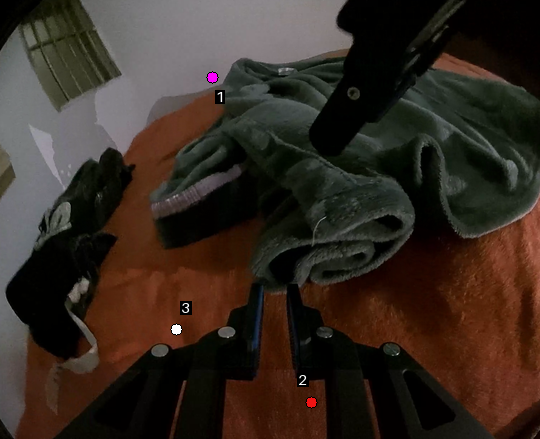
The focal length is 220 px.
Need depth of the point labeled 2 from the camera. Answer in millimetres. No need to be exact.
95 mm.
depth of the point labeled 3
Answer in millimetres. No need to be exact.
167 mm.
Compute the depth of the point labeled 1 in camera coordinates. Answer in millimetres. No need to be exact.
973 mm.
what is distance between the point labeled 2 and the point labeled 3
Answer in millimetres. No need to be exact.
131 mm.
